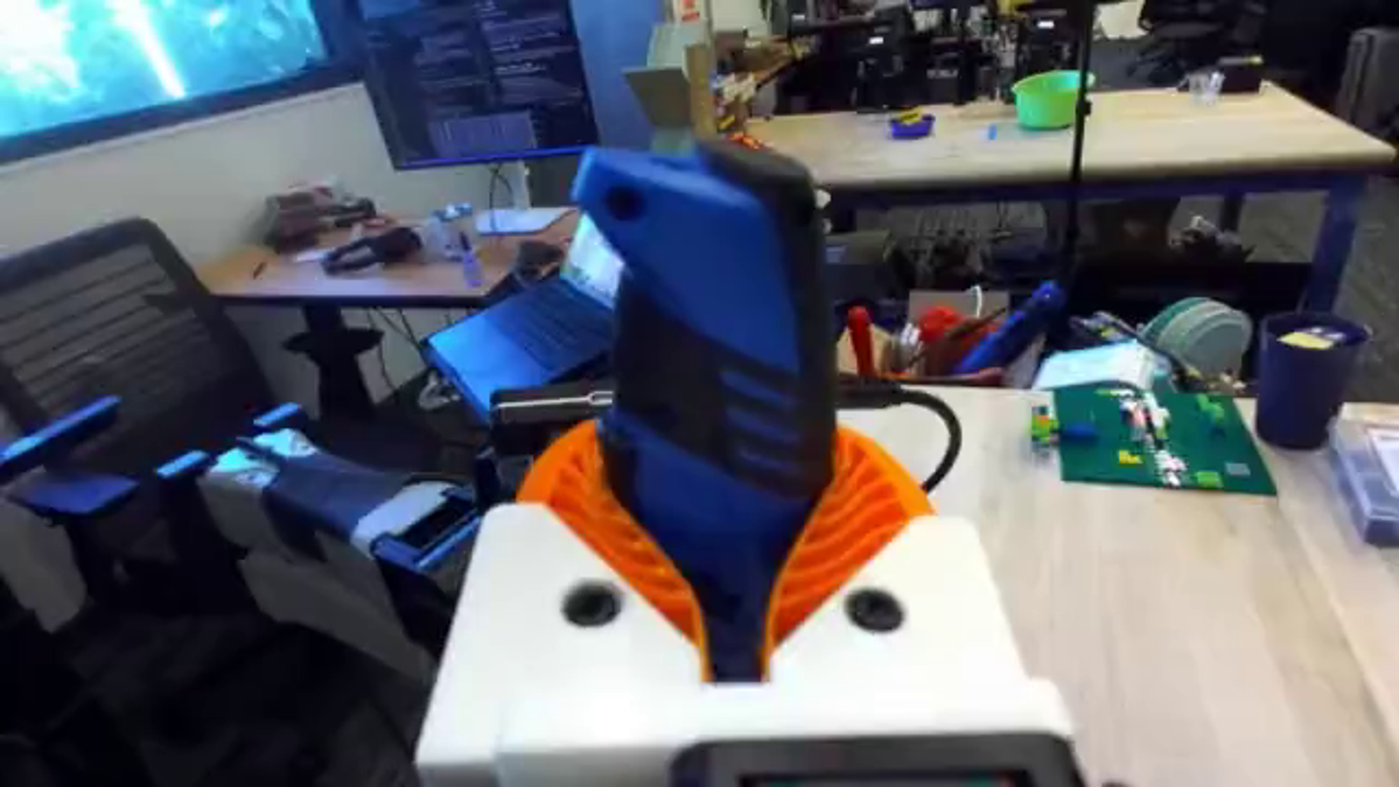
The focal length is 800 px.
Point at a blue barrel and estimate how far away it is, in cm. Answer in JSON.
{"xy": [1303, 374], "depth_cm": 66.5}
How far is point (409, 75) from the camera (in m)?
1.922
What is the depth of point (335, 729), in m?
1.621
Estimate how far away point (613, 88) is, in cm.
240.9
